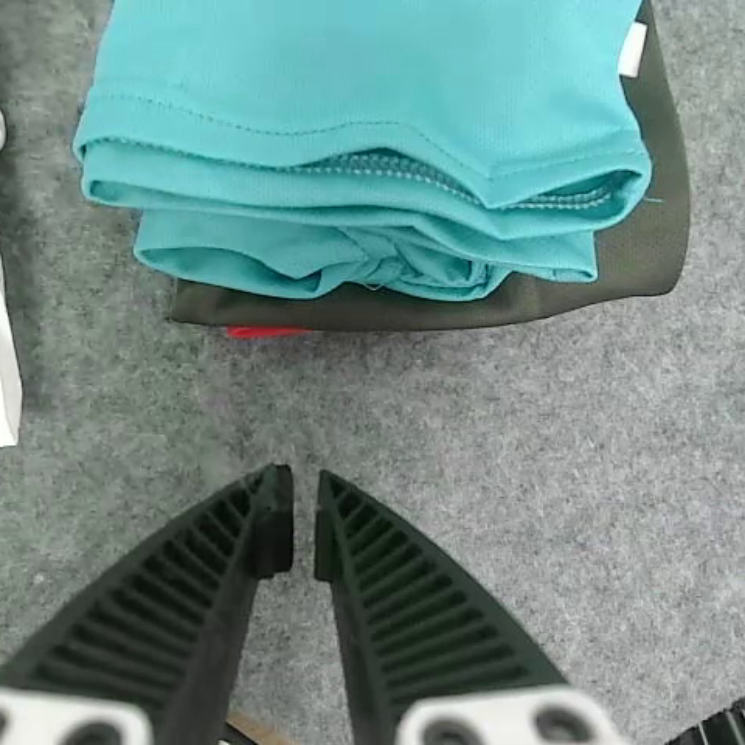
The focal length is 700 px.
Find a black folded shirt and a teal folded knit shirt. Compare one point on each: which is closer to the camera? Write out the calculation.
Black folded shirt: pixel (643, 258), depth ≈ 20.7 cm
Teal folded knit shirt: pixel (374, 92), depth ≈ 18.0 cm
Compare the depths: 18.0 < 20.7
Answer: teal folded knit shirt
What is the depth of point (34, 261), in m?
0.218
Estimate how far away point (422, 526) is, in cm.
23.6
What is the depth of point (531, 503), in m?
0.245
